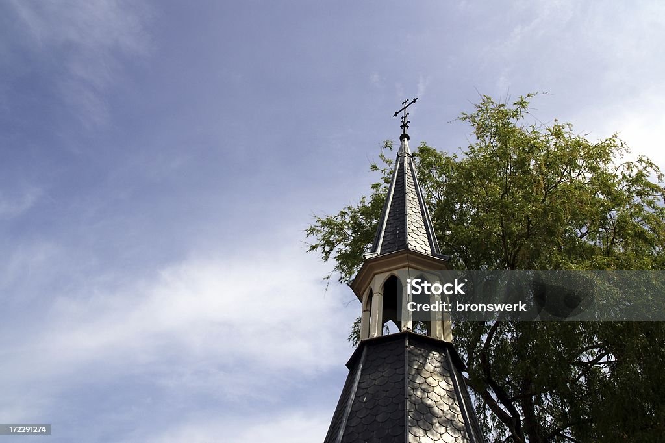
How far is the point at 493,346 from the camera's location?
13.7m

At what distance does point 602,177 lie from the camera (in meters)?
14.6

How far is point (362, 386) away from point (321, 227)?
27.4 feet

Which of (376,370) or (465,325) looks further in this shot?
(465,325)

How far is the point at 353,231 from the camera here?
17328mm

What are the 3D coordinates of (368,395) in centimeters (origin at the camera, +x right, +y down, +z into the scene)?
(53, 255, 943)

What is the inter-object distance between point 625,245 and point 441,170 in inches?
204

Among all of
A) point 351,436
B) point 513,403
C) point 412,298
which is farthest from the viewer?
point 513,403

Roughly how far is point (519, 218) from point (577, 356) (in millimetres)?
2996

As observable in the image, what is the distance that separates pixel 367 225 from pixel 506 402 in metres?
5.90

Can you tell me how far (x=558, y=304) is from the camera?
12.6 metres

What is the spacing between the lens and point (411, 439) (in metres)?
8.32

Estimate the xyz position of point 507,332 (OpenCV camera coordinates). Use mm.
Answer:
(3687, 2333, 13594)

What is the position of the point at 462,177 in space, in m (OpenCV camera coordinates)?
(3.15, -1.08, 15.69)

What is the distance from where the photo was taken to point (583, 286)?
39.5ft

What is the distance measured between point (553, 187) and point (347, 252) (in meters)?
5.49

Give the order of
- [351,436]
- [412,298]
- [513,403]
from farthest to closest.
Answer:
[513,403] > [412,298] > [351,436]

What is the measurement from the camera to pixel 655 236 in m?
13.1

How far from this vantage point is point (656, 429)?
34.4ft

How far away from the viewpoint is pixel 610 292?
456 inches

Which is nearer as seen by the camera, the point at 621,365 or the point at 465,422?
the point at 465,422

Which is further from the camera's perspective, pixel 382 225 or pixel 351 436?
pixel 382 225

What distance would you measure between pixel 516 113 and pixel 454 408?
8.99 meters
